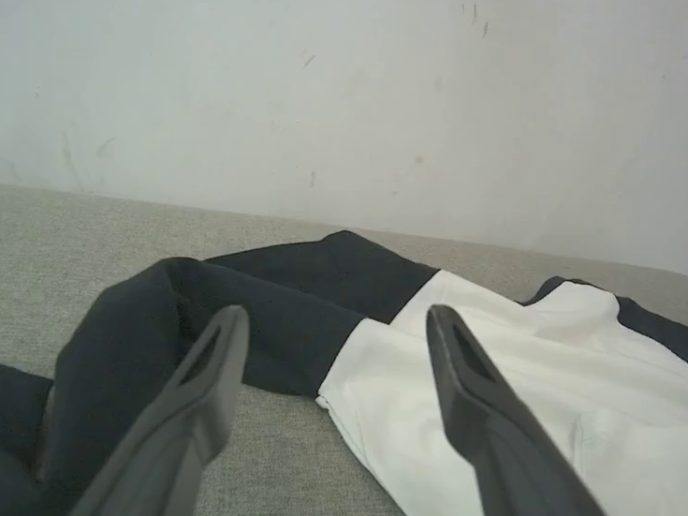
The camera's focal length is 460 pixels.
Prompt: Need to know how much deeper the point at 668,458 is than the point at 518,464.
Response: Around 17.2 centimetres

Prompt: Need to know how much deeper the point at 143,289 is than the point at 464,374.
Response: Around 11.8 centimetres

Prompt: Depth of the pale wall at 357,68 from the viewer?
Response: Around 48.8 centimetres

Prompt: I want to know how far the point at 384,130 is from the camera.
Response: Around 53.0 centimetres

Prompt: I'm wondering how far the point at 384,130 is from the pale wall at 357,68.
Response: Around 7.6 centimetres

Prompt: From where this photo was taken, how far away is the point at 466,274?
Response: Around 39.2 centimetres

Prompt: Find out if the point at 368,38 is farther than 20 centimetres from the camera
Yes or no?
Response: Yes

